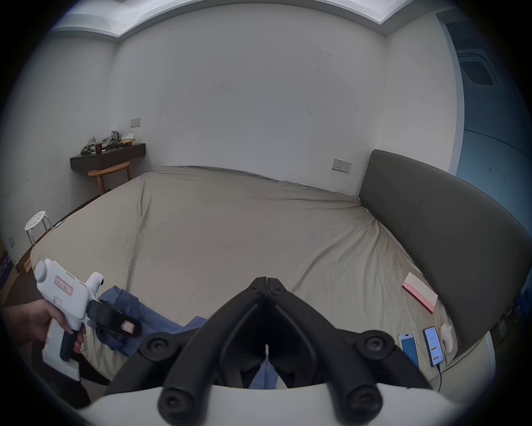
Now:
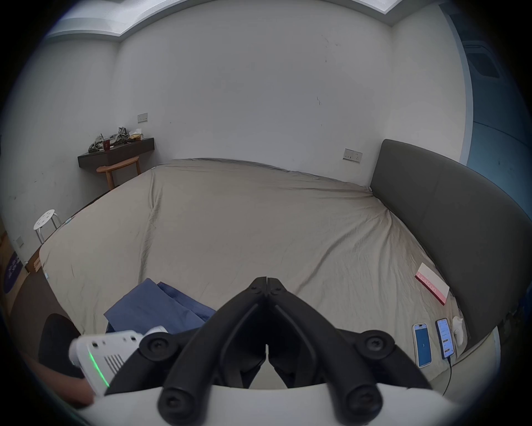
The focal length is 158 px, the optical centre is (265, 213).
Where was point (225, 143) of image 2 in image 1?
[216, 151]
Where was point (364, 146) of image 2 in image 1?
[353, 157]
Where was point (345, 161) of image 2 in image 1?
[334, 172]
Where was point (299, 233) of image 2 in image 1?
[284, 245]
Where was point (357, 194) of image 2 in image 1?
[345, 204]
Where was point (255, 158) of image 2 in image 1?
[245, 167]
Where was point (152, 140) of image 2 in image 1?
[144, 145]
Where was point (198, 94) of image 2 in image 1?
[191, 101]
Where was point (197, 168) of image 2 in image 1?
[187, 176]
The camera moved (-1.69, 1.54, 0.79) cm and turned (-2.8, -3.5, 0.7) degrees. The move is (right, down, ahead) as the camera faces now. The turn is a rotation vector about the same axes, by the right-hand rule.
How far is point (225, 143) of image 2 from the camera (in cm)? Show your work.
In image 1: (216, 151)
Lens distortion: too large to triangulate
Depth ~ 131.5 cm
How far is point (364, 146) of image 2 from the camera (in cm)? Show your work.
In image 1: (353, 157)
Lens distortion: too large to triangulate
Depth ~ 115.6 cm
